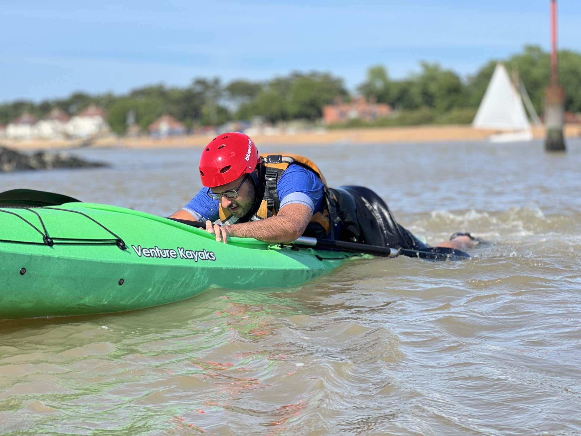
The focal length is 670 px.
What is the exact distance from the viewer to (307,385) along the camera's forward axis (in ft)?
9.88

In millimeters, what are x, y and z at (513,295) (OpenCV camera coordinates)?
(1521, 529, 4539)

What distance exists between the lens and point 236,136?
14.8 ft

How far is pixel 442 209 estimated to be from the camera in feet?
32.7

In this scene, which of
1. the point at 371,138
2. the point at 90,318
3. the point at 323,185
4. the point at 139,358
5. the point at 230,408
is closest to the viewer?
the point at 230,408

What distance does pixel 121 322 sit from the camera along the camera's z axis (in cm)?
409

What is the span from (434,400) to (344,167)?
21054 millimetres

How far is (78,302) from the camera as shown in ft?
13.2

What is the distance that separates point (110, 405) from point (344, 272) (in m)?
2.83

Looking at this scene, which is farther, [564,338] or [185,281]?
[185,281]

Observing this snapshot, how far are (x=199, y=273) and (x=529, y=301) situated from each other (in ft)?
7.19

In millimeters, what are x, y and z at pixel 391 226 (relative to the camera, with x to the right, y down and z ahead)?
(861, 69, 5699)

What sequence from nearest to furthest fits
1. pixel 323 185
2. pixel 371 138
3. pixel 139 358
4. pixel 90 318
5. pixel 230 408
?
pixel 230 408 < pixel 139 358 < pixel 90 318 < pixel 323 185 < pixel 371 138

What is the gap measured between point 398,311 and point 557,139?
26815 mm

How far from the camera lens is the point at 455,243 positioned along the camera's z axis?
6.29m

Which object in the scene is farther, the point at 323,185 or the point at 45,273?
the point at 323,185

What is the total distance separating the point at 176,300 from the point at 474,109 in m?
75.4

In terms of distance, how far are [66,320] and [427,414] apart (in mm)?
2390

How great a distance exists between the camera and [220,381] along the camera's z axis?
3.10 meters

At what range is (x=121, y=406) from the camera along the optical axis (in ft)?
9.29

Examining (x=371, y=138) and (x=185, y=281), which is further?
(x=371, y=138)

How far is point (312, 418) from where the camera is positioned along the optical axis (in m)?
2.67

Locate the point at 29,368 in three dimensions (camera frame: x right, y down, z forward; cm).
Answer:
(-129, 74, 330)
